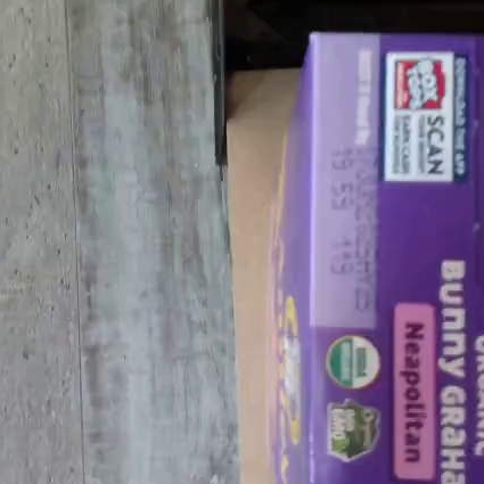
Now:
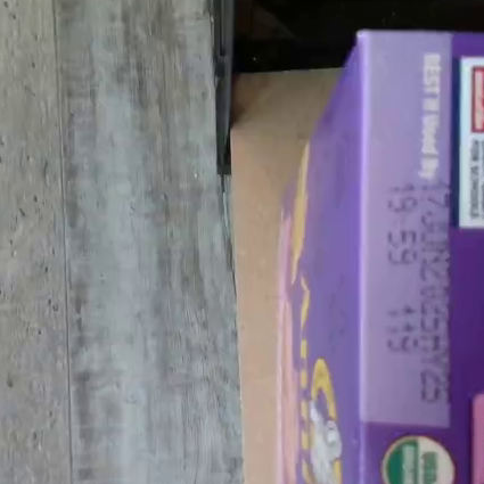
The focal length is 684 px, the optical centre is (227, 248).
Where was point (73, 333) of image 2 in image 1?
[83, 309]
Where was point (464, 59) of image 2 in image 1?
[389, 54]
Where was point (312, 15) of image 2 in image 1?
[297, 18]
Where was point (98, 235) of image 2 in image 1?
[106, 220]
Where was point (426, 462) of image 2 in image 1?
[359, 355]
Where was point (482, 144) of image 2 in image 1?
[402, 118]
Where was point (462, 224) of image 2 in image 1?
[387, 178]
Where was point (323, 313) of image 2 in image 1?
[292, 258]
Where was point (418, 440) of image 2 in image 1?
[353, 338]
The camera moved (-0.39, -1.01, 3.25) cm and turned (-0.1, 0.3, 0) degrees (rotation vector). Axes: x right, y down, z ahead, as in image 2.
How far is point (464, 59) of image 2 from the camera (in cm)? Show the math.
In image 1: (389, 54)
Lens distortion: small
Without the rotation = (389, 54) rotated by (0.1, -0.3, 0) degrees = (385, 53)
Shift in x = 385 - 464 = -79 px
Pixels from centre = 385 - 227 = 158 px
Depth = (focal length * move right - pixels from centre * move ahead) / shift = (684 * (-0.39) - 158 * 3.25) / (-79) = (-266.76 - 513.5) / (-79) = -780.26 / (-79) = 9.9 cm
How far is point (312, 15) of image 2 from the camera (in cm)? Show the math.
In image 1: (297, 18)
Lens distortion: small
Without the rotation = (297, 18) rotated by (0.1, -0.3, 0) degrees = (293, 17)
Shift in x = 293 - 312 = -19 px
Pixels from centre = 293 - 227 = 66 px
Depth = (focal length * move right - pixels from centre * move ahead) / shift = (684 * (-0.39) - 66 * 3.25) / (-19) = (-266.76 - 214.5) / (-19) = -481.26 / (-19) = 25.3 cm
